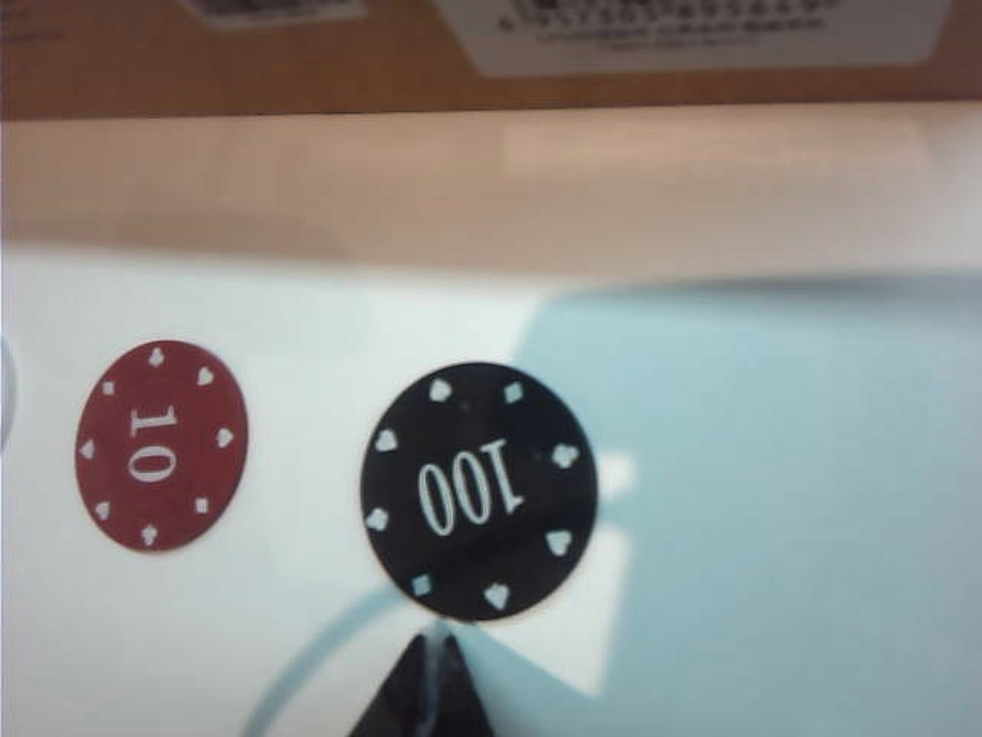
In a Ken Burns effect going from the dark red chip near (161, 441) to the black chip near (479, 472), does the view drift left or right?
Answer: Right.
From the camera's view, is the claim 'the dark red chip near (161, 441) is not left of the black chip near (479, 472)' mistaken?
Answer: Yes.
